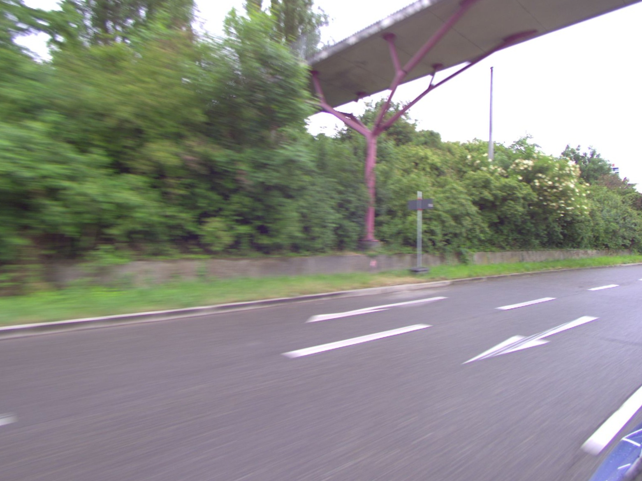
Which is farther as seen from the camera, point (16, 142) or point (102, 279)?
point (102, 279)

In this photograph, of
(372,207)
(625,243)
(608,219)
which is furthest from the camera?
(625,243)

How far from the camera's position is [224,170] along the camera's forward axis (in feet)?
38.3

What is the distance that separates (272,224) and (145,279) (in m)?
3.97

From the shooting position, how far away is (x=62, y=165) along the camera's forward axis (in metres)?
8.36

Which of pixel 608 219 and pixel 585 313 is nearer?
pixel 585 313

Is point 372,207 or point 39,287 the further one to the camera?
point 372,207

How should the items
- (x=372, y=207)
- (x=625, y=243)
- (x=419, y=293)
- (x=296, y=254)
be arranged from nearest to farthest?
(x=419, y=293)
(x=296, y=254)
(x=372, y=207)
(x=625, y=243)

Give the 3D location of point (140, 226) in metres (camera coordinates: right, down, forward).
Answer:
(-4.69, -0.36, 10.45)

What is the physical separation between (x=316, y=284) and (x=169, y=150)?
497cm

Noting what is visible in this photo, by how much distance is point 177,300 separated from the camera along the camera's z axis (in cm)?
809

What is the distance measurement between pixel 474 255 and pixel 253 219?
11419mm

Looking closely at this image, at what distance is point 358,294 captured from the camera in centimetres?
1086

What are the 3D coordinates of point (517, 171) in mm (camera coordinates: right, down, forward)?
(10686, -3622, 22548)

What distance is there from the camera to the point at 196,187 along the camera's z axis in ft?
36.8

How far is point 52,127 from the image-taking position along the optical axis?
9.23 m

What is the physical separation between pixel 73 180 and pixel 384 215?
1090cm

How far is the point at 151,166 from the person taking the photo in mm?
10112

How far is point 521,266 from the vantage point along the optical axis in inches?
712

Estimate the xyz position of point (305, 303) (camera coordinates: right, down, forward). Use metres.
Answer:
(-0.37, 1.40, 9.39)

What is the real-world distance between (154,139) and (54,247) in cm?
353

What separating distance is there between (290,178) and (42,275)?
690 cm

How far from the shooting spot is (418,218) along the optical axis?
54.4ft
